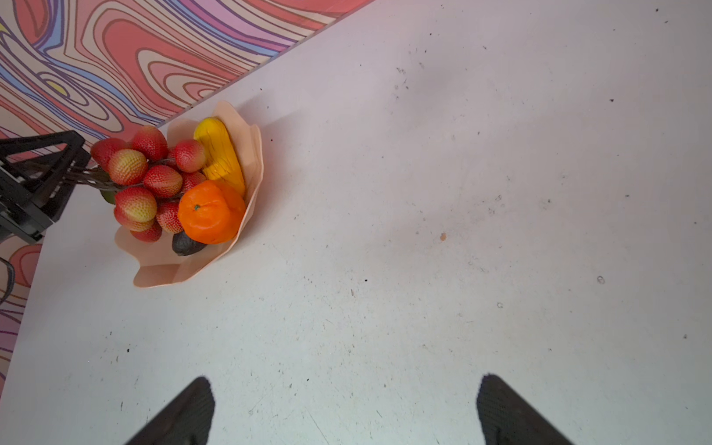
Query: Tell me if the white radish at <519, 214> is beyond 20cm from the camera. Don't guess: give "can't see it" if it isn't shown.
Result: can't see it
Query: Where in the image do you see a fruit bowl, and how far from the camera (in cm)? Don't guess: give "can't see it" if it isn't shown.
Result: <165, 276>, 37.1cm
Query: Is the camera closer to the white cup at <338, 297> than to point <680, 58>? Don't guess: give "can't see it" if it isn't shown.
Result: can't see it
